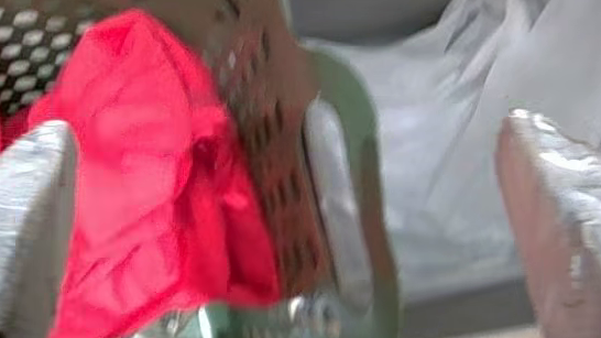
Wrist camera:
the spot at (502, 35) depth value	55.5 centimetres.
camera distance difference the spot at (265, 313) vs the spot at (292, 62)	17.8 centimetres.
distance camera to the spot at (150, 71)	45.8 centimetres.
depth reading for the spot at (238, 131)	47.8 centimetres.
straight-line distance the spot at (292, 62) to the spot at (257, 189)	13.8 centimetres.
the spot at (238, 131) to the spot at (134, 41) straight line	9.2 centimetres.
depth at the spot at (134, 41)	46.6 centimetres.
